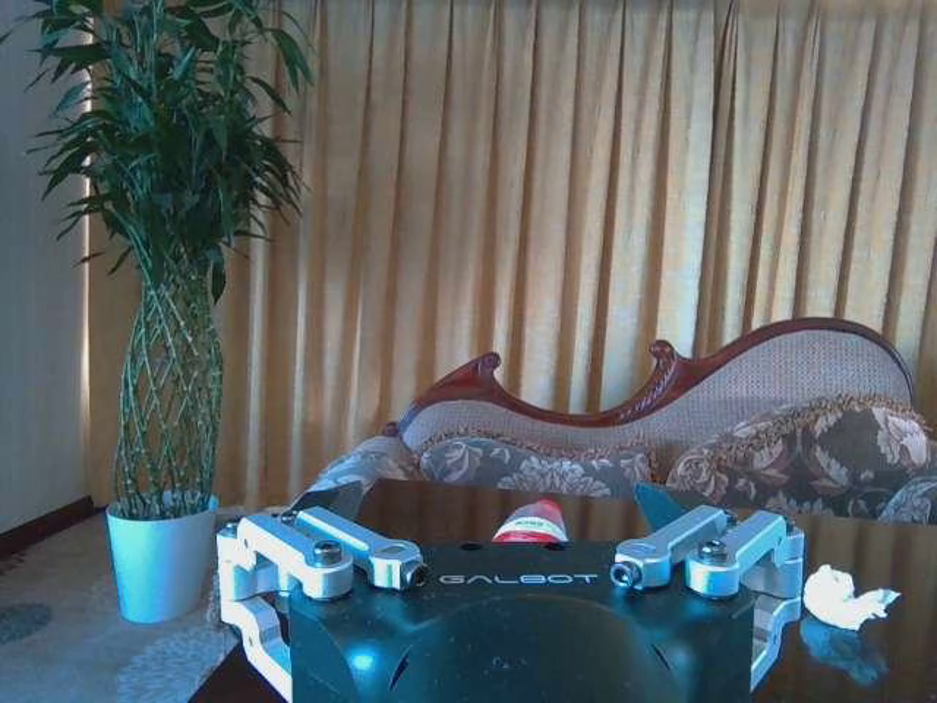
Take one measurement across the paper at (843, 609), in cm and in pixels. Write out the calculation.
Physical size ≈ 3.7 cm
Opposite edges: (837, 627), (853, 585)
Apparent size = √((853 - 837)² + (627 - 585)²) = 45 px
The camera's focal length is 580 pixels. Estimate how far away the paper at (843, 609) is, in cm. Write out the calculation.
Distance from the camera = focal length × physical size / apparent size = 580 × 3.7 / 45 = 47.7 cm
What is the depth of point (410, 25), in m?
2.388
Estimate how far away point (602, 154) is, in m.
2.374
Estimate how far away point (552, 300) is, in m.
2.424
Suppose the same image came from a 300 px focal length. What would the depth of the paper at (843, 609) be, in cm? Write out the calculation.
Distance from the camera = focal length × physical size / apparent size = 300 × 3.7 / 45 = 24.7 cm
